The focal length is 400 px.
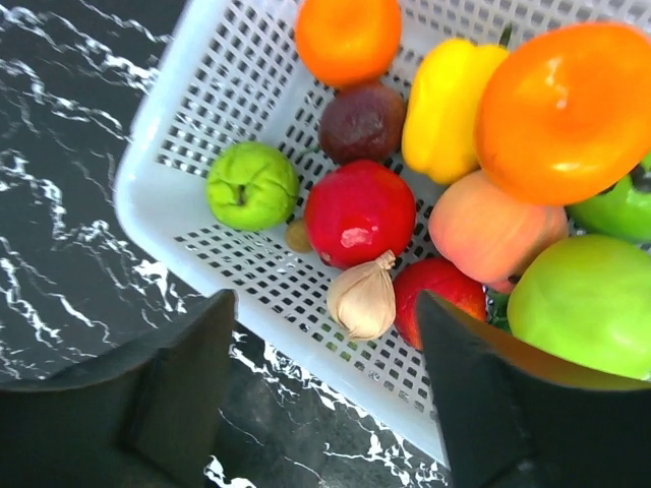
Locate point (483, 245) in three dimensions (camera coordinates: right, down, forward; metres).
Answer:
(0.089, -0.002, 0.231)

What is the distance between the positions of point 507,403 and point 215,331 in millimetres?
85

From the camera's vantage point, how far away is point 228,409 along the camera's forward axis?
375 millimetres

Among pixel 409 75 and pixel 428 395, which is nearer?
pixel 428 395

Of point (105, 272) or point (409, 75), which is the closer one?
point (409, 75)

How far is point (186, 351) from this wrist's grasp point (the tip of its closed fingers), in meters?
0.060

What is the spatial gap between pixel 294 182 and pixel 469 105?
0.417 ft

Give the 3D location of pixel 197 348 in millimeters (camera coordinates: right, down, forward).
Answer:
(-36, 27, 108)

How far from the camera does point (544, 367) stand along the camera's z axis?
7.6cm

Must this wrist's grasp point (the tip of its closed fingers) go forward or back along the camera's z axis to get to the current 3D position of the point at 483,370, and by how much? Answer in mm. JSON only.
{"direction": "back", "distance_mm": 62}

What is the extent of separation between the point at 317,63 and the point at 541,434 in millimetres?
262

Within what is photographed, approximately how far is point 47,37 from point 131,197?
279 mm

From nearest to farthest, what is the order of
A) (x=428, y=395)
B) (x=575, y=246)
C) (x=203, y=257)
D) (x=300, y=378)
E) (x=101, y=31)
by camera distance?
(x=575, y=246), (x=428, y=395), (x=203, y=257), (x=300, y=378), (x=101, y=31)

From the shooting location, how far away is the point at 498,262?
0.230 metres

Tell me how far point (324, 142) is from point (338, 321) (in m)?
0.122

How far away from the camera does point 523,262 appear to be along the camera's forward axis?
227 mm

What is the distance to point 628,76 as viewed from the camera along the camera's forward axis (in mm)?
160

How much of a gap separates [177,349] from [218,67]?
0.217 meters

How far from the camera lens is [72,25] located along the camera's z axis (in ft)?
1.290

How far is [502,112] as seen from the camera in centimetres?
19.1

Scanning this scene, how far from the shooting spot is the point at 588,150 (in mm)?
171

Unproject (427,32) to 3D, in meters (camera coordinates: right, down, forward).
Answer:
(0.068, -0.150, 0.274)

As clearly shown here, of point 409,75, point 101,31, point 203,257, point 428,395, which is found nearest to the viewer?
point 428,395

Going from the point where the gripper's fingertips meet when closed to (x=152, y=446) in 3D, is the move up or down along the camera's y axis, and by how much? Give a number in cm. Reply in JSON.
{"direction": "down", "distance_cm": 2.1}

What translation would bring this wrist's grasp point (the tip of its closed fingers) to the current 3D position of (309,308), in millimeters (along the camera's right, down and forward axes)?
(-11, 19, 106)

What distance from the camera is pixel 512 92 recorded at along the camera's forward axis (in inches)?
7.33
